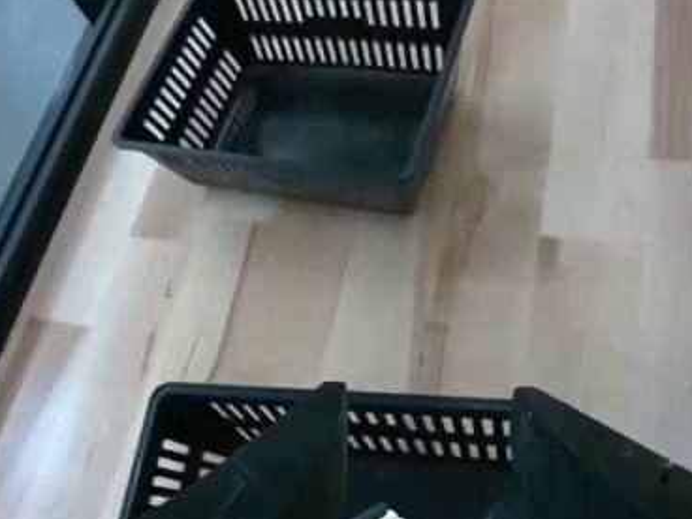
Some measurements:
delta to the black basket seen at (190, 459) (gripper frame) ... Left by 84 millimetres, then down by 86 millimetres, then forward by 110 millimetres
